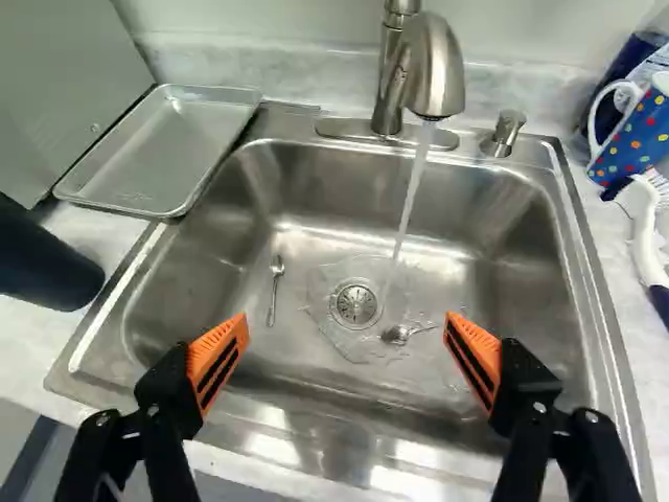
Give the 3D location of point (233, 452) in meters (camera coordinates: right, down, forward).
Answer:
(-0.106, 0.182, 0.235)

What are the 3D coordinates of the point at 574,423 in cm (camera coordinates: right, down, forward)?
(9.5, 6.7, 10.0)

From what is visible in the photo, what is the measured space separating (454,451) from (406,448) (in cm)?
4.5

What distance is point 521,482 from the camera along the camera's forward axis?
7.8cm

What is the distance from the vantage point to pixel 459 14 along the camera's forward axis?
0.373m

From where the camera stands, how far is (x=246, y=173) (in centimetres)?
47.1

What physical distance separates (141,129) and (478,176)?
24.91 inches

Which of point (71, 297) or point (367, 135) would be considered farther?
point (367, 135)

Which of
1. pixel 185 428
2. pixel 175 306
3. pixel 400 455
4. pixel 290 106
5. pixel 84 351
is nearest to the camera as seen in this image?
pixel 185 428

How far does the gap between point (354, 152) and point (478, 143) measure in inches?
8.67

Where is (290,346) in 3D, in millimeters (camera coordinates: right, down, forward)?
(-106, 166, 488)

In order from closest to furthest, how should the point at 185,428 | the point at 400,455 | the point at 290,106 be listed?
the point at 185,428 → the point at 400,455 → the point at 290,106

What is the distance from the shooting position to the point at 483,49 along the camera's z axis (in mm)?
406

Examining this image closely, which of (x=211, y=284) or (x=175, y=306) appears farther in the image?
(x=211, y=284)

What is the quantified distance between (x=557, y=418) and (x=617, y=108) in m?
0.496

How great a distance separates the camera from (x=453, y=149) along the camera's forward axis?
436mm

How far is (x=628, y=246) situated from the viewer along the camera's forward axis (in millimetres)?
334

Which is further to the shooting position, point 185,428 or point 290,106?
point 290,106

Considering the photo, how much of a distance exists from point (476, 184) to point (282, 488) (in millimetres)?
497

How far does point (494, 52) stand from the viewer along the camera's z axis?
40.6 cm

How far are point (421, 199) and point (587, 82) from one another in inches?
12.48

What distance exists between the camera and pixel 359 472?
0.226 m

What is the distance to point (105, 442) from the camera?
3.57 inches
